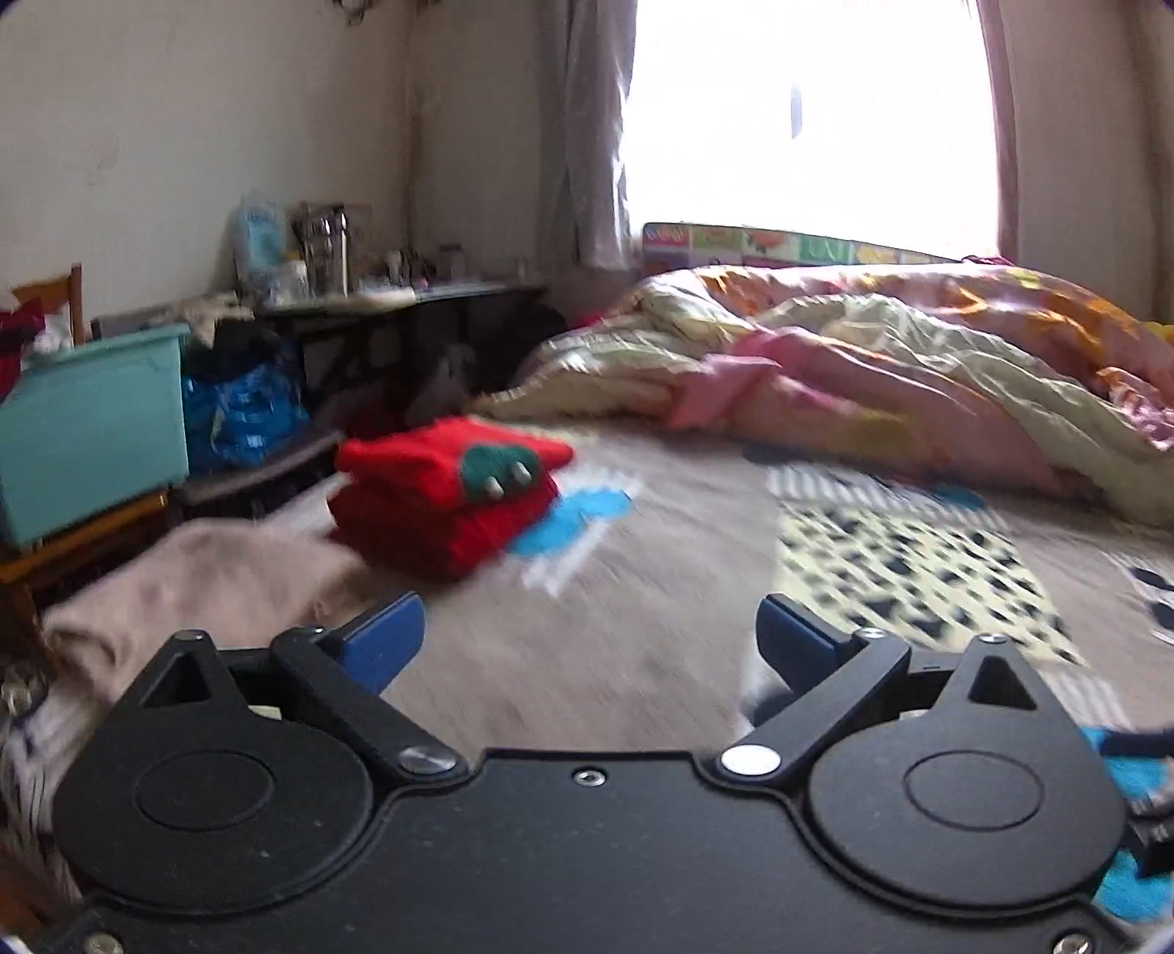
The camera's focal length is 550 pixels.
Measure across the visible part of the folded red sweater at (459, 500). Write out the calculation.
Actual span ~ 20.0 cm
Endpoints: (335, 466), (536, 522)
Span in the image = sqrt((536 - 335)**2 + (522 - 466)**2) = 209 px
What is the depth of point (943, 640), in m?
0.353
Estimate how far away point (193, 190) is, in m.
1.067
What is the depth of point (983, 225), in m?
1.326
